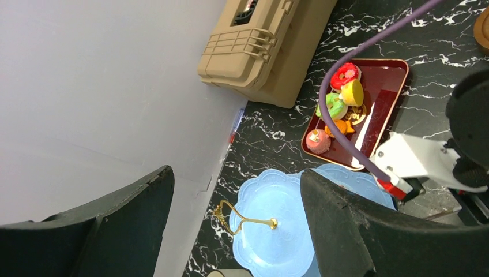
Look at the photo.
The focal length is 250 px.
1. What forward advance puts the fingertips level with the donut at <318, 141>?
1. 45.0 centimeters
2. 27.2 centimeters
2. 27.2 centimeters
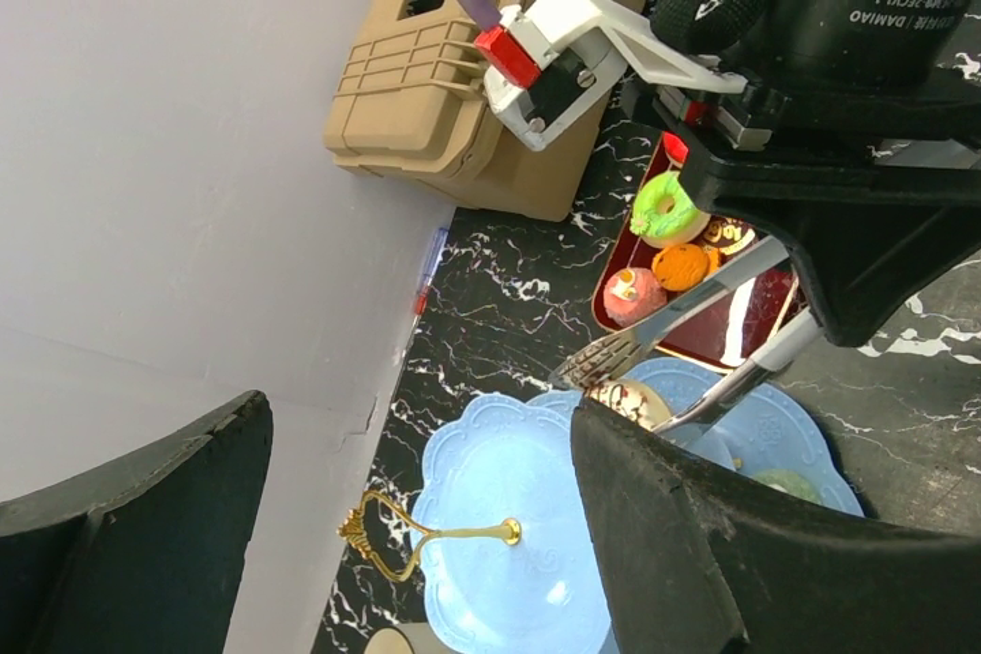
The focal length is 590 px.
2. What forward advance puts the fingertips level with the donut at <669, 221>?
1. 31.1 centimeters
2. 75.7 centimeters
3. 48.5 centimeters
1. 31.1 centimeters
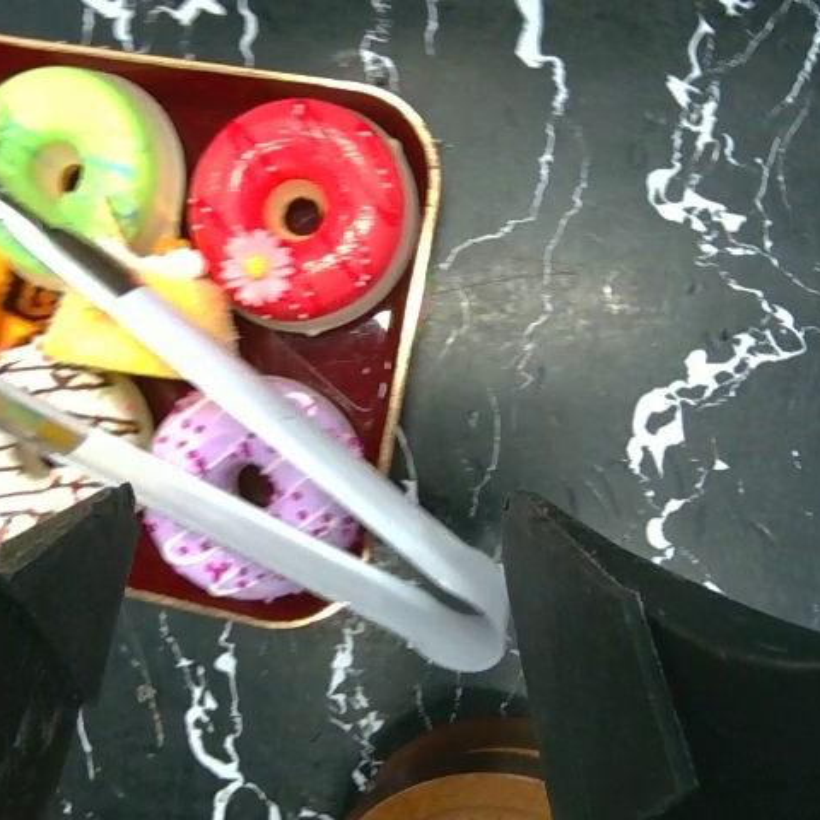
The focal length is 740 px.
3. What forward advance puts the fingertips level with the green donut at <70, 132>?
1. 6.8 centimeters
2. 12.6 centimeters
2. 12.6 centimeters
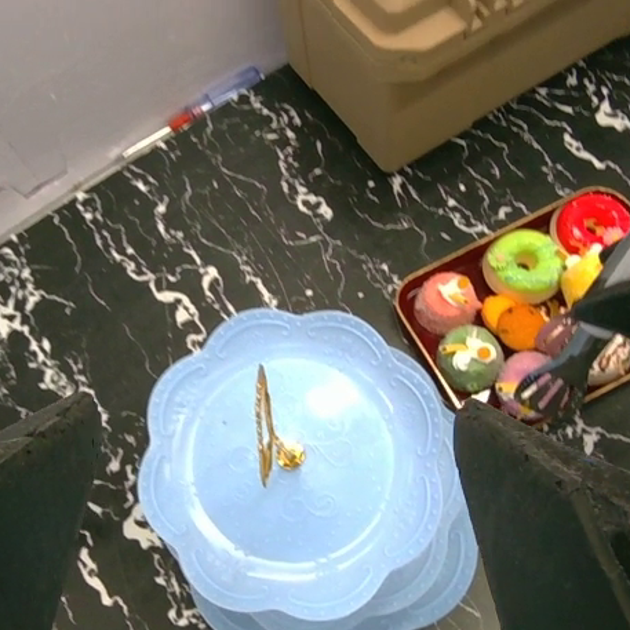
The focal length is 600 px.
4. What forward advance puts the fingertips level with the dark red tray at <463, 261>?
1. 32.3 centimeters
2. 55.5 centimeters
1. 32.3 centimeters
